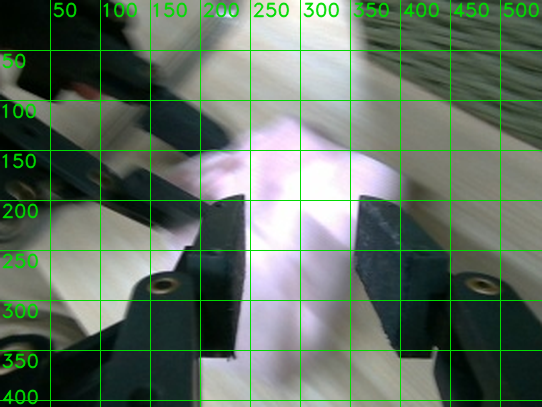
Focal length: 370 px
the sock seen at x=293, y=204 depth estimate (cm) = 13.6
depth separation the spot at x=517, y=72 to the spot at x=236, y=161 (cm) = 4.6
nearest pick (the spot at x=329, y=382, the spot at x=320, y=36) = spot at x=329, y=382
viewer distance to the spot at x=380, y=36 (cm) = 14.1
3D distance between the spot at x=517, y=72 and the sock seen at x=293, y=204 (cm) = 8.0
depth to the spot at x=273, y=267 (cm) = 13.6
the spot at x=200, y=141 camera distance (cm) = 15.3
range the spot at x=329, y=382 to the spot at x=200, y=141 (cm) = 10.6
